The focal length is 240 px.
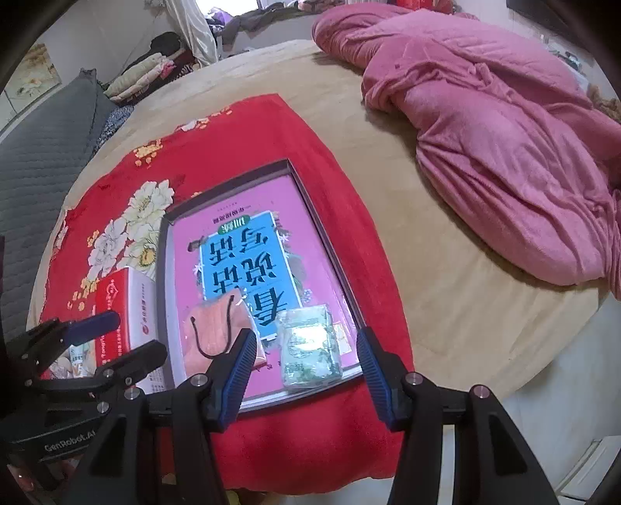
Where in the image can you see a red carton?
[120,311]

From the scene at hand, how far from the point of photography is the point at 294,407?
0.676 ft

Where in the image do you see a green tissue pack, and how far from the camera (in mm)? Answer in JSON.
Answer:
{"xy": [311, 342], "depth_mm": 209}

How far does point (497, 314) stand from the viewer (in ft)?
0.708

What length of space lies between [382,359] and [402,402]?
0.024 metres

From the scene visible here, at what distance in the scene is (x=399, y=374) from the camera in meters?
0.082

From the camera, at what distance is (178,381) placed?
231 millimetres

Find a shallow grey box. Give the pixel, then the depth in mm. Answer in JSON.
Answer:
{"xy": [330, 249], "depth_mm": 256}

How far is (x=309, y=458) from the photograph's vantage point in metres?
0.183

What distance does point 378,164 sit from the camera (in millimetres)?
345

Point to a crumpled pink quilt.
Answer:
(505,148)

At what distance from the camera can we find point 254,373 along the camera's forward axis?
229mm

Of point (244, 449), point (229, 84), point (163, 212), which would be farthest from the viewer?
point (229, 84)

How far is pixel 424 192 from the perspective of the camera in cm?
30.2

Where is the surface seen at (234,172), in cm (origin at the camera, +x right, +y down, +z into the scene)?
(-13.3, -17.6, 38.5)

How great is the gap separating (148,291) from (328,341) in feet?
0.754

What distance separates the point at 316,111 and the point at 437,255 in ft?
1.392

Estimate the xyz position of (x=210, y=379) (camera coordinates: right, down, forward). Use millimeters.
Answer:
(-37, 41, 78)

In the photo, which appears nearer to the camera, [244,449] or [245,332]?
[245,332]

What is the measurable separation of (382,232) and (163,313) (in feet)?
0.980

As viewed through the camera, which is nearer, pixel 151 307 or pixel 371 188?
pixel 151 307
